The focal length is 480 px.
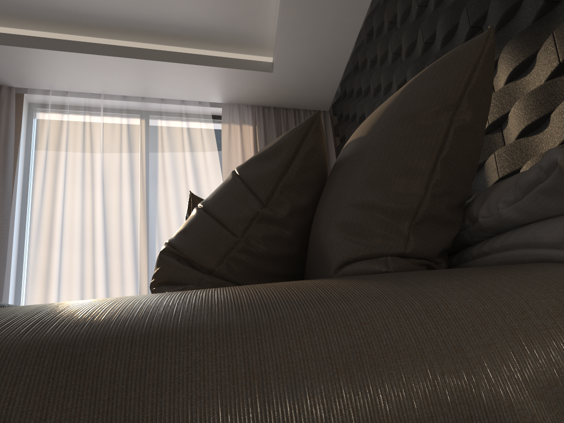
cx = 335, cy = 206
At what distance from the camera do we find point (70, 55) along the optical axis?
10.6ft

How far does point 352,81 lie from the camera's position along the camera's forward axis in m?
3.61

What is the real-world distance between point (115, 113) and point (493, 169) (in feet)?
10.2

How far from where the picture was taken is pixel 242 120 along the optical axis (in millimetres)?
4078

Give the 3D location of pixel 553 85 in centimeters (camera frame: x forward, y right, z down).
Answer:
(140, 63, -35)

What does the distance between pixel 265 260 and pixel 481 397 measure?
730 mm

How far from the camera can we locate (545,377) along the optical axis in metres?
0.42

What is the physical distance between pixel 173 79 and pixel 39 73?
2.92ft

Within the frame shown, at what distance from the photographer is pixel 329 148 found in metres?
4.32

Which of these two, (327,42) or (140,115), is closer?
(327,42)

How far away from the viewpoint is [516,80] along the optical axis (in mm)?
1590

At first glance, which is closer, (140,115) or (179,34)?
(179,34)

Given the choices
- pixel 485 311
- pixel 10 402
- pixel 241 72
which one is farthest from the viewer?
pixel 241 72

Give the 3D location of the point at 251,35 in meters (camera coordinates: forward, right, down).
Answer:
(3.51, -0.60, -1.24)

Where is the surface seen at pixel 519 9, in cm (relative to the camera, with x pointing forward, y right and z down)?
(156, 59, -63)

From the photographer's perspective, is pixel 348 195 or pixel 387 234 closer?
pixel 387 234

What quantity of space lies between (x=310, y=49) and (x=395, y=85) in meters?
1.04

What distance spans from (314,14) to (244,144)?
52.8 inches

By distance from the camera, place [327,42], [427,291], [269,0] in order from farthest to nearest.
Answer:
[327,42], [269,0], [427,291]

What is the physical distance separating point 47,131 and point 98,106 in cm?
41

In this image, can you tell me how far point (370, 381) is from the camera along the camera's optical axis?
401mm

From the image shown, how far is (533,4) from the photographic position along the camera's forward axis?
1.45 m

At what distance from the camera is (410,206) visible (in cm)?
89
